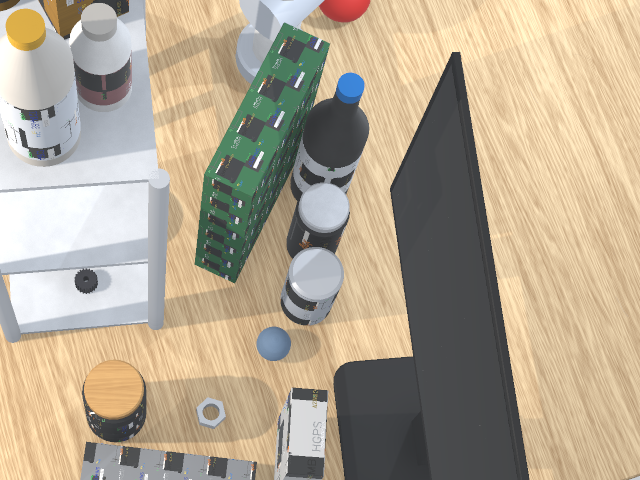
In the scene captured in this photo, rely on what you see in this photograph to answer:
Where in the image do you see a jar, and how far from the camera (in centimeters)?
(318, 219), 162.3 centimeters

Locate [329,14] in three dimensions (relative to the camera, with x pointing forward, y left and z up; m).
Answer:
(1.841, -0.013, 0.303)

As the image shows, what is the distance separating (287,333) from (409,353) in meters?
0.16

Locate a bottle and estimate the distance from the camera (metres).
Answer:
[38,91], 1.104 metres

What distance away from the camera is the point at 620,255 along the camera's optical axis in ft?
5.95

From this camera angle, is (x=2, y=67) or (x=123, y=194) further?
(x=123, y=194)

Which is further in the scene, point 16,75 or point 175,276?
point 175,276

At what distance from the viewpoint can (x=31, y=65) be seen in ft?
3.56

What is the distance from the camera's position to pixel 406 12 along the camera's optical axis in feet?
6.22

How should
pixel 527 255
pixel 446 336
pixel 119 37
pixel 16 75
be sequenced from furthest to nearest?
pixel 527 255, pixel 446 336, pixel 119 37, pixel 16 75

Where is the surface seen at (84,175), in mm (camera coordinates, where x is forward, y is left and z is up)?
(1245, 214, 59)

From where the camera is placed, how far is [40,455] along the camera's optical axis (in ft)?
5.38

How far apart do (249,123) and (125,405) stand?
13.60 inches

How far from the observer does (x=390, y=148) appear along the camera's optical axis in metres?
1.82

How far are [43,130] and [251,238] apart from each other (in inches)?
21.07

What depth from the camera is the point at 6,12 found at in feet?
4.23

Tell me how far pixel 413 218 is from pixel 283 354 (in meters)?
0.26

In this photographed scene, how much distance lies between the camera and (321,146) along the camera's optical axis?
5.261 ft

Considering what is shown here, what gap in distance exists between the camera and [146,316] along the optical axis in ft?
5.59
